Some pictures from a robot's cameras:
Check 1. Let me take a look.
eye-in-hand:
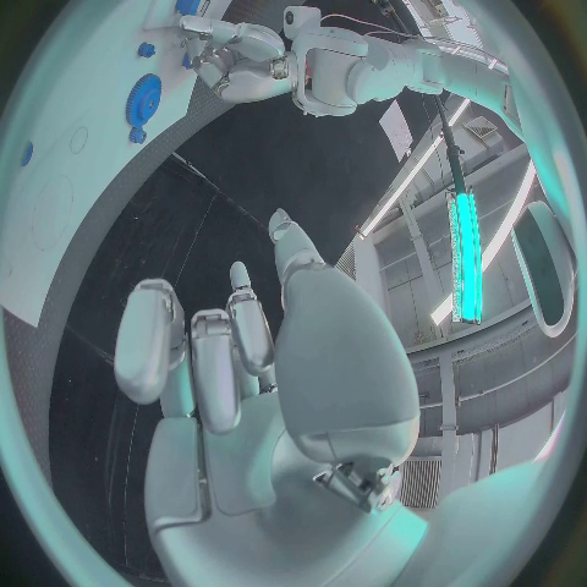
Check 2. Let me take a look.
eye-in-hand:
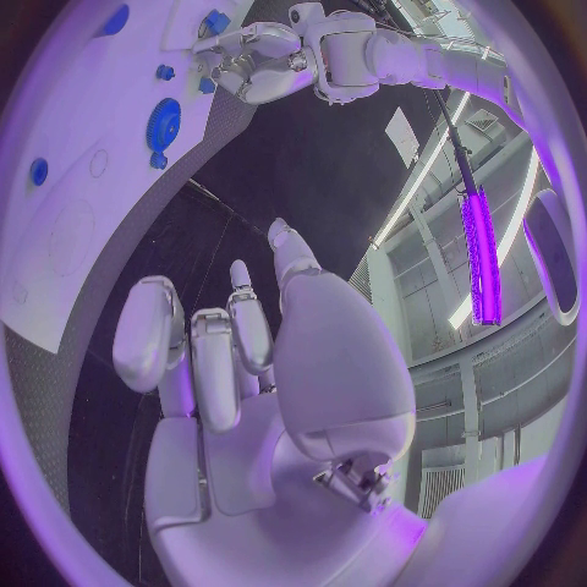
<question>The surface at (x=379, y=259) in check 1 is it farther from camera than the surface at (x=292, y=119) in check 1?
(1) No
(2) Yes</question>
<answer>(2) Yes</answer>
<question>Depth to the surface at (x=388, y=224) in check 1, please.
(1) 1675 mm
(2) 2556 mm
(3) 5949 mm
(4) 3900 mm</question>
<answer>(2) 2556 mm</answer>
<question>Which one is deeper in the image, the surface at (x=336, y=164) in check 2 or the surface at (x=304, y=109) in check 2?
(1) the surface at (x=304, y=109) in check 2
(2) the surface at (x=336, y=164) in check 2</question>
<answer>(2) the surface at (x=336, y=164) in check 2</answer>
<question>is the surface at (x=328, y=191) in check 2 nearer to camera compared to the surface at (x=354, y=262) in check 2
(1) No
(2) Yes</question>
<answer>(2) Yes</answer>
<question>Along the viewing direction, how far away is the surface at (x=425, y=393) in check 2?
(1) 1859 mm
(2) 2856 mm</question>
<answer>(1) 1859 mm</answer>
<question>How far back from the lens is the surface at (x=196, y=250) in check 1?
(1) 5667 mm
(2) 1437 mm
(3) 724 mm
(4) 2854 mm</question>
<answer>(3) 724 mm</answer>
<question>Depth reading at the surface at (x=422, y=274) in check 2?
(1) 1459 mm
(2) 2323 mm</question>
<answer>(2) 2323 mm</answer>
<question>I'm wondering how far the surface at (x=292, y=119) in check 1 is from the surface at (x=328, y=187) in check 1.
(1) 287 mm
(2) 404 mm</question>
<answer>(2) 404 mm</answer>
